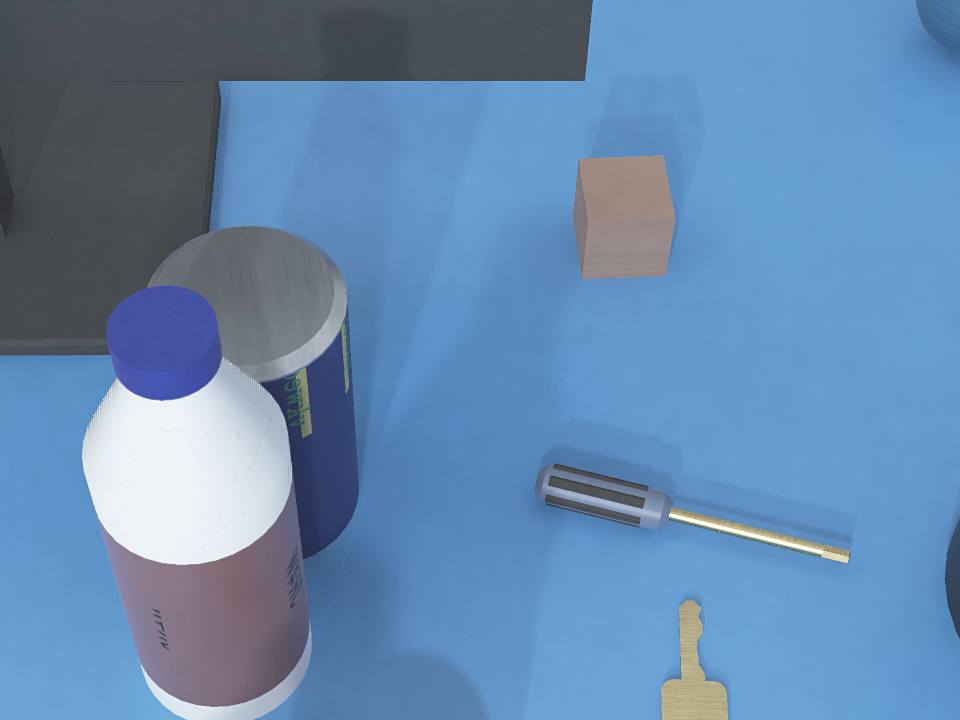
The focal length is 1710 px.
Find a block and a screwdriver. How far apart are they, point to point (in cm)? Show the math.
Block: at (623, 217), depth ≈ 69.2 cm
Screwdriver: at (652, 509), depth ≈ 63.4 cm
Offset in the image plane ≈ 11.3 cm
Depth offset = 69.2 - 63.4 = 5.8 cm
Distance = √(offset in the image plane² + depth offset²) = √(11.3² + 5.8²) = 12.7 cm
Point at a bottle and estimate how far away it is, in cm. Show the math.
Location: (198, 513)
Edges: (97, 516), (294, 491)
Apparent size = √((294 - 97)² + (516 - 491)²) = 199 px
Actual size ≈ 5.9 cm
Distance = focal length × actual size / apparent size = 1710 × 5.9 / 199 = 50.7 cm
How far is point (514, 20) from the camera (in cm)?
65.8
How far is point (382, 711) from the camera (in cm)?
59.8
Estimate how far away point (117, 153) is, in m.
0.74
